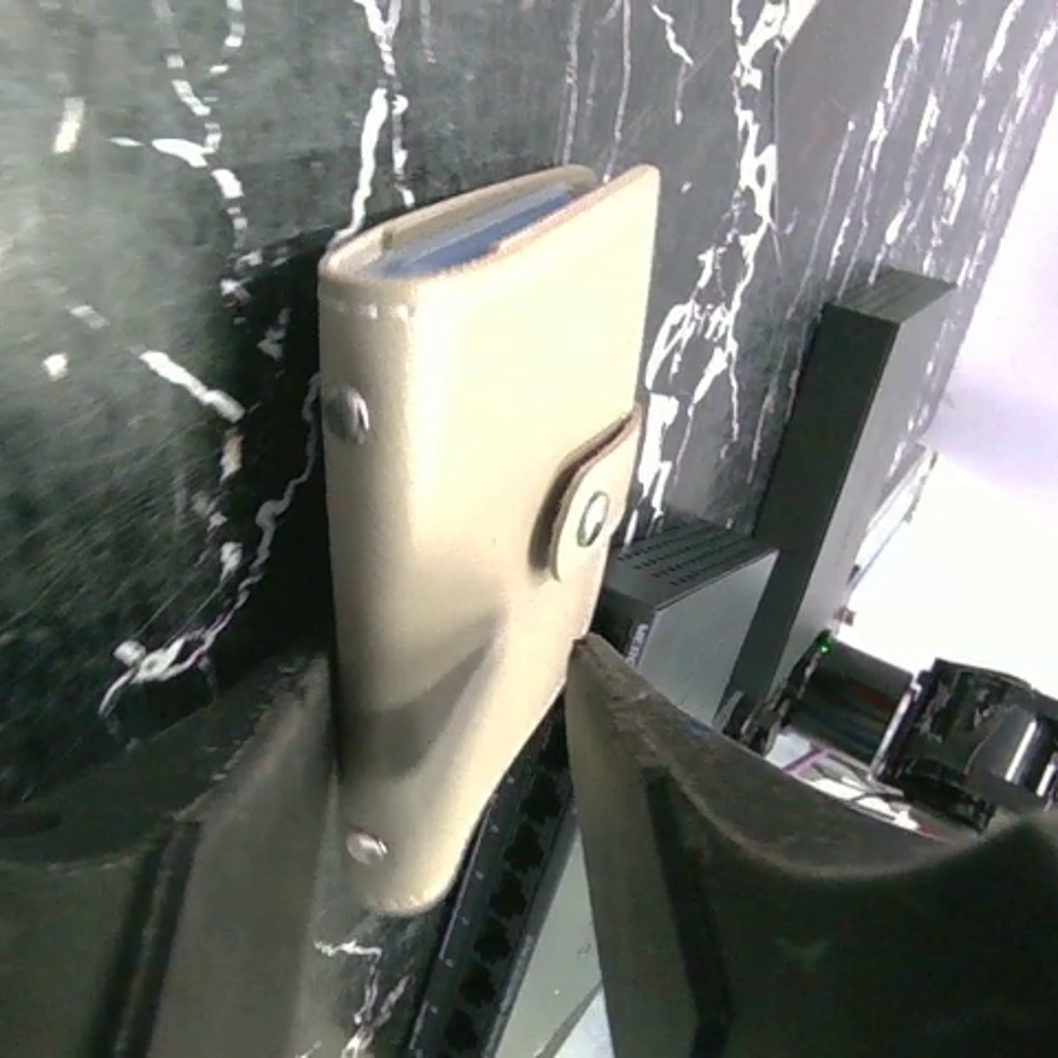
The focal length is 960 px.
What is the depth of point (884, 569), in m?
0.794
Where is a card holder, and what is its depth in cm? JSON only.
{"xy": [483, 298], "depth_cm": 11.0}
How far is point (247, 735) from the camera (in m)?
0.099
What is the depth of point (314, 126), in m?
0.108
